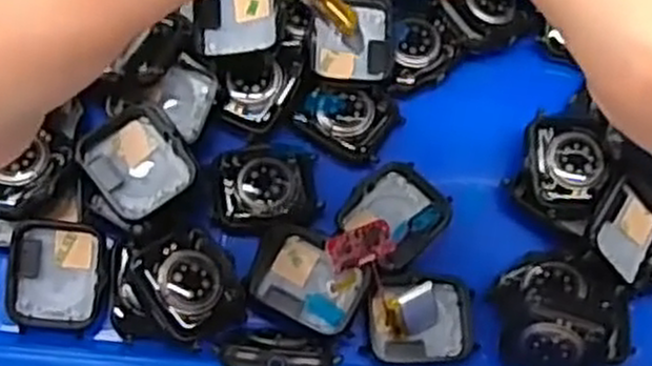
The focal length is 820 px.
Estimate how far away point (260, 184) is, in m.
0.341
